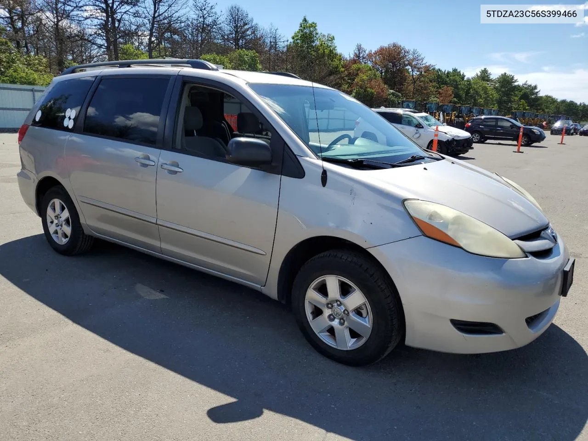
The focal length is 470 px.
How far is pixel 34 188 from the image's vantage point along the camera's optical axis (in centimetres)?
486

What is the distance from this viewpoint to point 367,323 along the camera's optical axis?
286 centimetres

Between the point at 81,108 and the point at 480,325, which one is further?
the point at 81,108

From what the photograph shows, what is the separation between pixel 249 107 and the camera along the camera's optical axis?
11.3ft

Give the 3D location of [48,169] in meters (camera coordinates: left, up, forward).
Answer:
(2.42, 0.50, 4.62)

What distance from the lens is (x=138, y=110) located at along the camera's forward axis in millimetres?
3984

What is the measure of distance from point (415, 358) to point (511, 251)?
1008 mm

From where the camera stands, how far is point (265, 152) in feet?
10.2

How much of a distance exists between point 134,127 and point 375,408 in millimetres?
2908

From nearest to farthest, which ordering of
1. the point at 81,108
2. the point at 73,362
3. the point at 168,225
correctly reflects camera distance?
the point at 73,362, the point at 168,225, the point at 81,108

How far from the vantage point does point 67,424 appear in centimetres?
243

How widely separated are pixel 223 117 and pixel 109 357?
2.29m

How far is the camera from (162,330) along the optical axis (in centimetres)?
342

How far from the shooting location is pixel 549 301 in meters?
2.75

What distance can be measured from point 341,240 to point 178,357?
51.7 inches

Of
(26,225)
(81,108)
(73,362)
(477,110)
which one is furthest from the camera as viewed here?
(477,110)

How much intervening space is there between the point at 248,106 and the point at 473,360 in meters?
2.37

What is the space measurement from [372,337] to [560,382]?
47.6 inches

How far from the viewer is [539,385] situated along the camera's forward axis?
288cm

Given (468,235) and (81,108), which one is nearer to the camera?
(468,235)

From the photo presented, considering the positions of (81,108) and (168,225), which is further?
(81,108)

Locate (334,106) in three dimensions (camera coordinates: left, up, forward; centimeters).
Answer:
(-35, 97, 400)

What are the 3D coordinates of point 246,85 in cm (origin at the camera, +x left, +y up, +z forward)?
(36, 101, 352)
